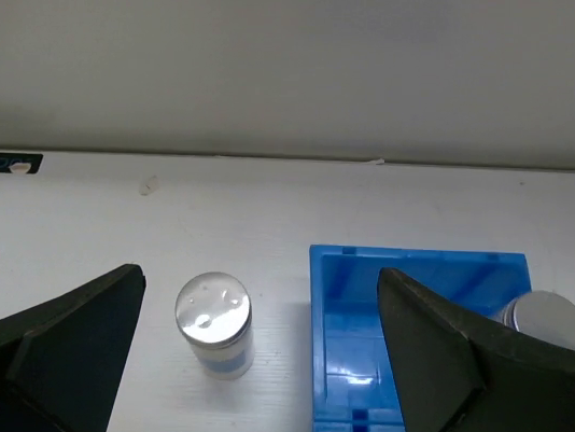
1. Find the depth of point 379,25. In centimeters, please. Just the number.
43.1
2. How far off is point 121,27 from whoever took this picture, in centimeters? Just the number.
43.3
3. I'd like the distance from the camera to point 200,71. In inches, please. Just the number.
18.9
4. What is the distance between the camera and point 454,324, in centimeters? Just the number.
9.1
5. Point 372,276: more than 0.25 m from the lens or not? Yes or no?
yes
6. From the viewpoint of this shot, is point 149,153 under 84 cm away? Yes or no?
yes
